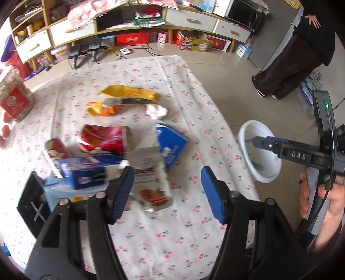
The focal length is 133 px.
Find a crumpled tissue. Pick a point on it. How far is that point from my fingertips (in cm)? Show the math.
Where the fingertips would meet: pixel (166, 169), depth: about 13.1 cm
Crumpled tissue: pixel (156, 110), depth: about 25.3 cm
Ahead = object depth - fingertip depth = 25.3 - 13.1 = 12.2 cm
Right of the fingertips: about -2.1 cm
Down from the fingertips: about -8.2 cm
Straight-line distance = sqrt(ahead^2 + right^2 + down^2) = sqrt(12.2^2 + (-2.1)^2 + (-8.2)^2) = 14.8 cm
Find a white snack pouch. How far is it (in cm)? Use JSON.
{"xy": [150, 185], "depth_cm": 18.1}
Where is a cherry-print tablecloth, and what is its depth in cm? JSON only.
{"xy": [189, 232], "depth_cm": 17.7}
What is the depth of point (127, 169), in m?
0.11
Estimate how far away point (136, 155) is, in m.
0.17
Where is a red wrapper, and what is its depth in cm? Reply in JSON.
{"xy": [103, 138], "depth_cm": 18.8}
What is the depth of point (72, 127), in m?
0.23
